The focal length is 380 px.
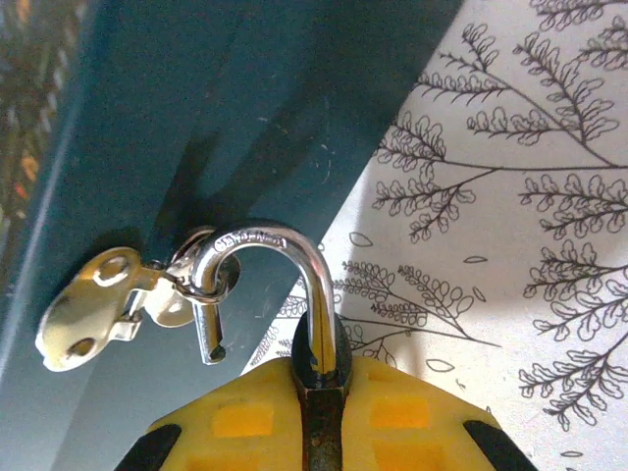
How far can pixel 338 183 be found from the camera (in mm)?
96

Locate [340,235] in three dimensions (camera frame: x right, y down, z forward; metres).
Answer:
(0.007, 0.000, 0.106)

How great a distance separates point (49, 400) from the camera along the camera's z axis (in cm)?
6.7

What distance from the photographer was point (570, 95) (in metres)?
0.078

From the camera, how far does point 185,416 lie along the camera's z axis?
0.219 feet

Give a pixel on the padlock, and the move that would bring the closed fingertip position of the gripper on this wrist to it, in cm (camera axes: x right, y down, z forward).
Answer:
(320,354), offset (0.0, -1.2, -1.9)

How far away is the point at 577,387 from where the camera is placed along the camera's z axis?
7.9cm

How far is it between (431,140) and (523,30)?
0.029 metres

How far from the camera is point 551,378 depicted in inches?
3.18

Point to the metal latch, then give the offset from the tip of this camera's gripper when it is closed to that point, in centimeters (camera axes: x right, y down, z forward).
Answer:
(98, 305), offset (-3.6, -2.4, -3.3)

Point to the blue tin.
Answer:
[195, 98]

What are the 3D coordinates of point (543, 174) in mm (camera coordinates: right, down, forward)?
(48, -13, 81)

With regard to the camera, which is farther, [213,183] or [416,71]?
[416,71]

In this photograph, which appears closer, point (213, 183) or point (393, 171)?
point (213, 183)

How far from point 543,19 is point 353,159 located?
0.050 meters

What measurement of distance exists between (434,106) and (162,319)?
0.078 metres

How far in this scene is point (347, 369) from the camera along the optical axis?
7.7 cm

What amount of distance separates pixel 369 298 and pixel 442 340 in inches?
0.82

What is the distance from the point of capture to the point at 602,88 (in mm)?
75

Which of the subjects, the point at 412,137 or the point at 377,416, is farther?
the point at 412,137
